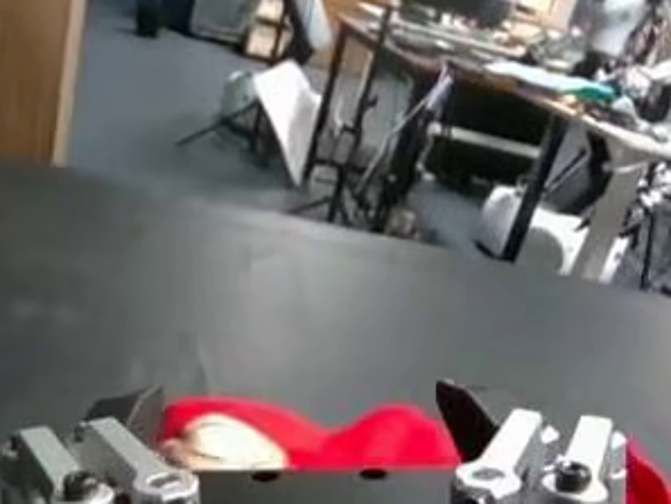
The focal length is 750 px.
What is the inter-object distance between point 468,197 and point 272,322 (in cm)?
351.9

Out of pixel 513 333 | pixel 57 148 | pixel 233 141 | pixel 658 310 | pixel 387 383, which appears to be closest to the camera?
pixel 387 383

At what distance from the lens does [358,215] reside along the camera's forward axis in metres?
2.74

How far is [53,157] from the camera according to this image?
984 mm

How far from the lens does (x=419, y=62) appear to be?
224.0 centimetres

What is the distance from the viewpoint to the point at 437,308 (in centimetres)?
53.3

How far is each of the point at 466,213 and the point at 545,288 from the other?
3.02 metres

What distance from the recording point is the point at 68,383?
0.34 metres

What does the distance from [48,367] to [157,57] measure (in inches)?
189.61

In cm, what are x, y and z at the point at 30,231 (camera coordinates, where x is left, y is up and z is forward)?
(19.6, 1.3, 46.2)

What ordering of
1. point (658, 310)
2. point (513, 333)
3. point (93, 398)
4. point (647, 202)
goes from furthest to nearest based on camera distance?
point (647, 202), point (658, 310), point (513, 333), point (93, 398)

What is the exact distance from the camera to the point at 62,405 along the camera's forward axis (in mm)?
324

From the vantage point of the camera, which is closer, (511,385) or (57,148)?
(511,385)

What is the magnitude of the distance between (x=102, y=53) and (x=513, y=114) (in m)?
2.53

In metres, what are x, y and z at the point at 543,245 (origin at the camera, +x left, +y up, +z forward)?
(-0.784, 0.029, 2.903)

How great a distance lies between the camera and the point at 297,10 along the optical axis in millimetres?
3692

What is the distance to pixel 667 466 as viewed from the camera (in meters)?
0.43

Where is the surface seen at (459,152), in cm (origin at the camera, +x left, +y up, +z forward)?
(-66.3, 54.2, 407.9)

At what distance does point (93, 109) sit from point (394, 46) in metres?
1.71

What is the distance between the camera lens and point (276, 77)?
3273mm

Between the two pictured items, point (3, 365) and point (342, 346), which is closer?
point (3, 365)

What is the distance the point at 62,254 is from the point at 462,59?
2.00 metres

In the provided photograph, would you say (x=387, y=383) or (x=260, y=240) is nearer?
(x=387, y=383)
